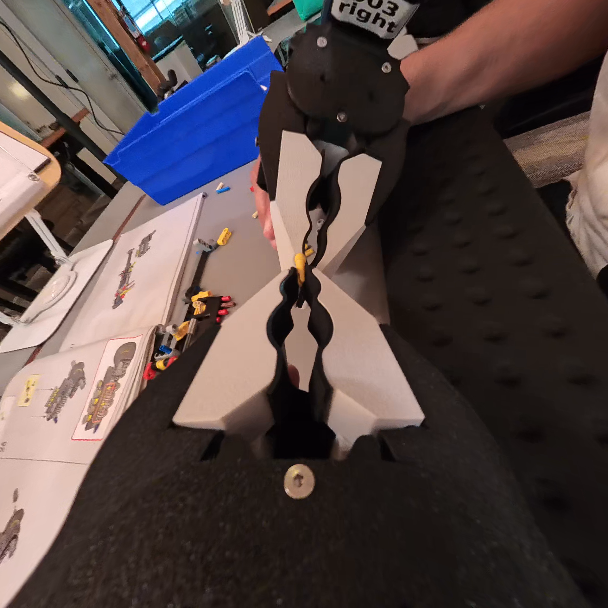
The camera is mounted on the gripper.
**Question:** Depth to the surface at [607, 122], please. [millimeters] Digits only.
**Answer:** 165

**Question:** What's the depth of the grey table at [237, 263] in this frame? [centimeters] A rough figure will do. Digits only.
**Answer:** 29

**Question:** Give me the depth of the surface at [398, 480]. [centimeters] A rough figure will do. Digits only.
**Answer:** 5

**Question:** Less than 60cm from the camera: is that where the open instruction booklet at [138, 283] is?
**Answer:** Yes

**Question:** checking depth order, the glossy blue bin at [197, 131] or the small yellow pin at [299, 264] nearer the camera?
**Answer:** small yellow pin

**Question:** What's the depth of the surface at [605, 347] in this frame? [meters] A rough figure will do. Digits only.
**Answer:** 0.11

